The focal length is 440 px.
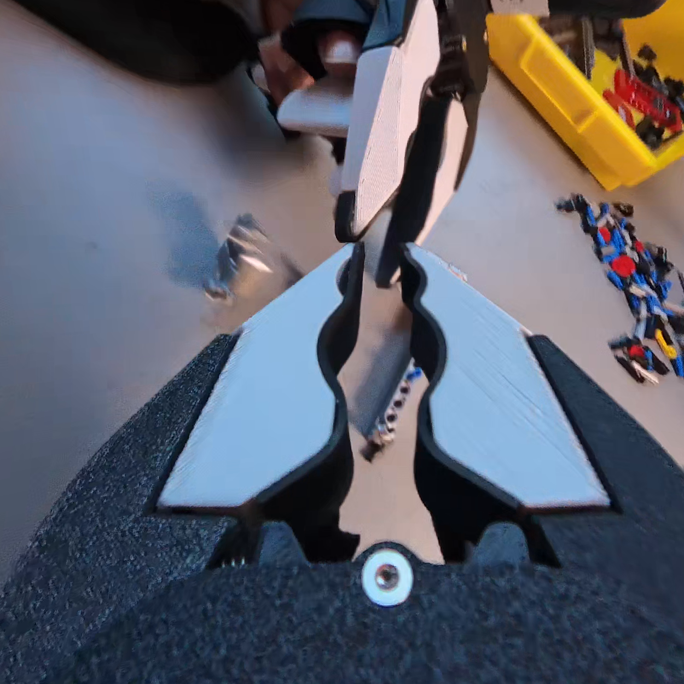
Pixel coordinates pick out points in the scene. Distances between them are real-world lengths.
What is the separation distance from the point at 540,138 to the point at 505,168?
0.211 ft

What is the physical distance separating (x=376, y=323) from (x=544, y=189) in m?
0.199

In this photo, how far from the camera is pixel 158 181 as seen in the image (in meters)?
0.238

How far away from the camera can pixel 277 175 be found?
0.261 meters

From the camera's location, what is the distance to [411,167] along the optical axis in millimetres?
177

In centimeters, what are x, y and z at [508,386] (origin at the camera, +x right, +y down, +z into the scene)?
(3.2, 0.8, 8.2)

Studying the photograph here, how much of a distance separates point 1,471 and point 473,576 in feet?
0.634

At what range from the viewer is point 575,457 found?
69mm

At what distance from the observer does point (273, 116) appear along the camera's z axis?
269 mm

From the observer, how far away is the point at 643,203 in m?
0.364

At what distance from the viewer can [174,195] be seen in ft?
0.780

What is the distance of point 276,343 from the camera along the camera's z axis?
96mm

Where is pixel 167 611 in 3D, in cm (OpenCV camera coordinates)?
(-1.9, 2.9, 5.5)

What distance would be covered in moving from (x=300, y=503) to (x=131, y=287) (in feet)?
0.590

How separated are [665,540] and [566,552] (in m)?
0.014

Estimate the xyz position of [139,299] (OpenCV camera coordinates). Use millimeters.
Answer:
(-93, -23, 217)

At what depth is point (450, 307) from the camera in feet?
0.337
